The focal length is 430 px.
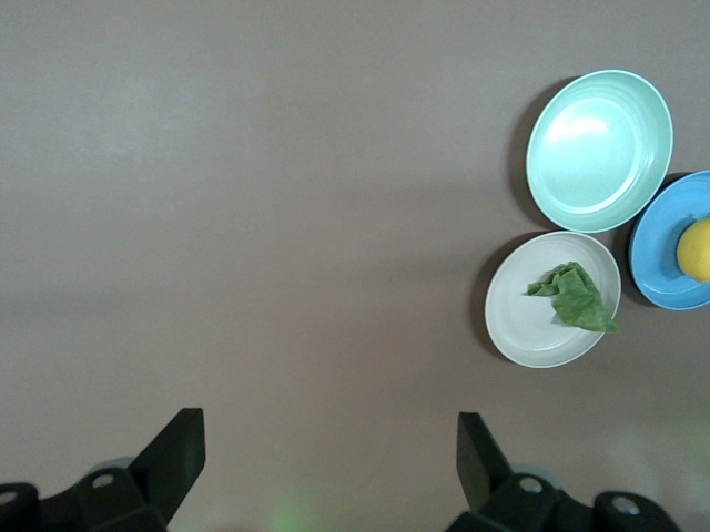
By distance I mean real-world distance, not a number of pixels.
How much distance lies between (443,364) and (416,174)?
27.0 centimetres

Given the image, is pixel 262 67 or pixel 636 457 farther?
pixel 636 457

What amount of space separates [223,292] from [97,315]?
0.157 m

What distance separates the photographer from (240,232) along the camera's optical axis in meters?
0.525

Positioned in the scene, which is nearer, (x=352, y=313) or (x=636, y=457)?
(x=352, y=313)

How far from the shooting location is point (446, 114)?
52.1 centimetres

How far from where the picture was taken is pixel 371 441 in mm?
634

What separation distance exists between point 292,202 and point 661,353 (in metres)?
0.608

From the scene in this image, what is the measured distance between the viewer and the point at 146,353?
0.552 m

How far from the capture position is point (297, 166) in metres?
0.513

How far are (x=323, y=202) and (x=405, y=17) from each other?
0.755ft

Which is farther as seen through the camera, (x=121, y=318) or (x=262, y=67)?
(x=121, y=318)

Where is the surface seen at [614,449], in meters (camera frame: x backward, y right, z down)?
(-0.701, 0.421, 0.294)

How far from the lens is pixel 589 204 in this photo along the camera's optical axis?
0.572 metres

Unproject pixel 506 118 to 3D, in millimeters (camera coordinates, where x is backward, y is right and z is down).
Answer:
(-532, 184, -190)

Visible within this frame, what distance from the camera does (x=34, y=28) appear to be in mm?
441

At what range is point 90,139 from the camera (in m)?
0.476

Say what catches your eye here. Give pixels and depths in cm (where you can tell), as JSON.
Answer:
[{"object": "empty mint-green plate", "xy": [599, 151], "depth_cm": 55.4}, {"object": "yellow lemon", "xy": [697, 247]}, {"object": "crumpled green lettuce", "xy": [572, 297], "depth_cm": 59.1}, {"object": "beige plate", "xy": [518, 324], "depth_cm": 60.8}, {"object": "blue plate", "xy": [656, 272], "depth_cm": 61.6}]
